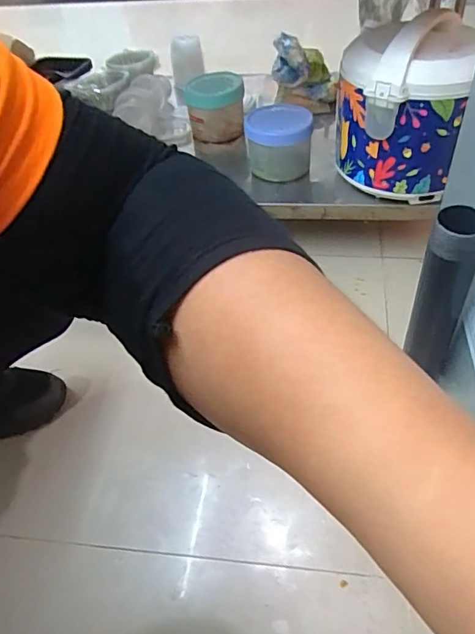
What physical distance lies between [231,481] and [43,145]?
0.545m

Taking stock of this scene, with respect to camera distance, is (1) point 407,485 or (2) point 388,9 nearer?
(1) point 407,485

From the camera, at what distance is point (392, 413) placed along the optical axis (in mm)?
134

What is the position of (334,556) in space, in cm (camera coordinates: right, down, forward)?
(12.0, 29.5, 58.5)

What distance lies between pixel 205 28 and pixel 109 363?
4.423 ft

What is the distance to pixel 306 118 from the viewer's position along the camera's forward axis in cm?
85.7

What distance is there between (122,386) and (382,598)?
0.469 metres

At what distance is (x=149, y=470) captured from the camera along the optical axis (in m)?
0.695

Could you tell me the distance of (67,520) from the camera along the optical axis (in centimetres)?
64.9

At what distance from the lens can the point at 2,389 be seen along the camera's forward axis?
0.746 metres

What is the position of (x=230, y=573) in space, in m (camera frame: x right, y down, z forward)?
(-0.008, 0.313, 0.586)

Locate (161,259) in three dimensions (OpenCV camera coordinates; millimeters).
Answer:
(-32, -25, 214)

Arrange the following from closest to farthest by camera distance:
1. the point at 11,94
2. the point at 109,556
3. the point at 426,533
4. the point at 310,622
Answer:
the point at 426,533 < the point at 11,94 < the point at 310,622 < the point at 109,556

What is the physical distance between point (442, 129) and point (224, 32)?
116.0 cm

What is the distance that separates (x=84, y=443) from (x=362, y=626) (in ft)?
1.460

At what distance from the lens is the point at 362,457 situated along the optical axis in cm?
12.9

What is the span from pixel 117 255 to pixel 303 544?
50.3 cm

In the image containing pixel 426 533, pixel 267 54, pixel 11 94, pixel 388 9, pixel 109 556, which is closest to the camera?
pixel 426 533

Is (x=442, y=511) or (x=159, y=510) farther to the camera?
(x=159, y=510)

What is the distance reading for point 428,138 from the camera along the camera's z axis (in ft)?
2.459

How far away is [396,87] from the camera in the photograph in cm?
69.6

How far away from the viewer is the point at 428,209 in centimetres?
84.5
